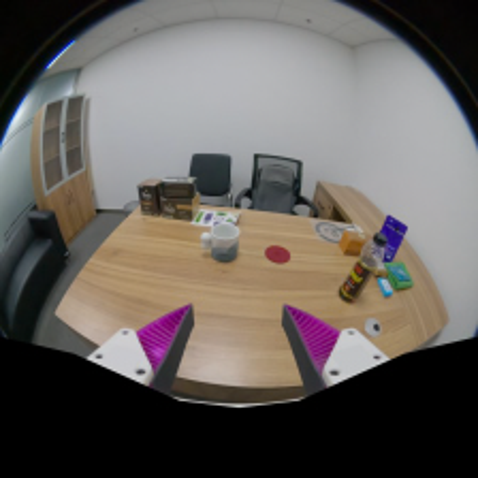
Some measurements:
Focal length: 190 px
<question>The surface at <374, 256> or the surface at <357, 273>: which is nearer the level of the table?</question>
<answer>The surface at <357, 273></answer>
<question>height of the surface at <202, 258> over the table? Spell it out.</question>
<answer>Zero inches</answer>
